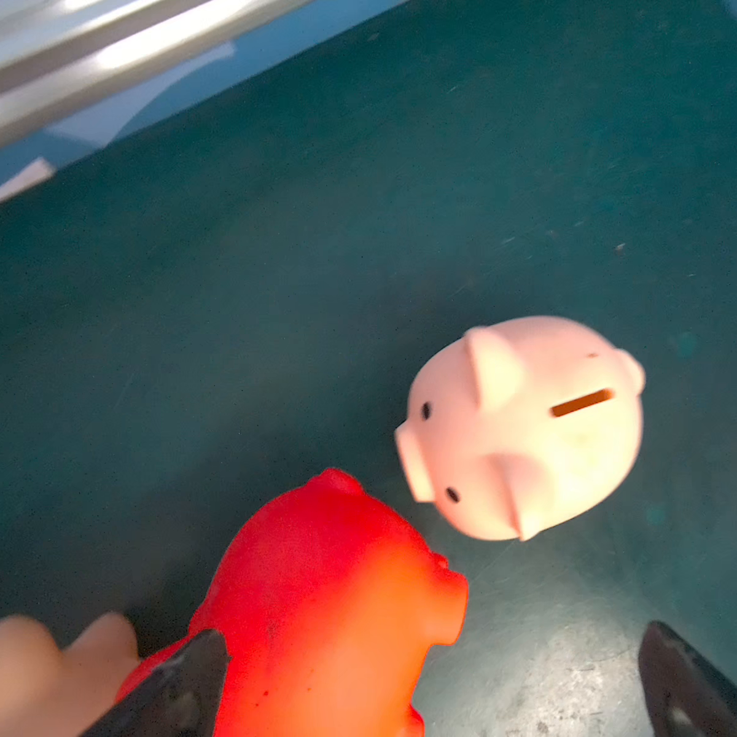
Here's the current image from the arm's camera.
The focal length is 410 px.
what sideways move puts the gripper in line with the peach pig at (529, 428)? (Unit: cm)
4.0 to the right

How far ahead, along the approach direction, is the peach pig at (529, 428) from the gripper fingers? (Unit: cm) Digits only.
7.8

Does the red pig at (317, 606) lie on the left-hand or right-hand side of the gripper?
left

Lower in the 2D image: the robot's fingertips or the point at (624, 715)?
the point at (624, 715)

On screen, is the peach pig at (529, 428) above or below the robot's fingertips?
above

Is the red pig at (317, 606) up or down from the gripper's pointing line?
down

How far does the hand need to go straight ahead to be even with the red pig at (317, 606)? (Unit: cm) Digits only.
3.1

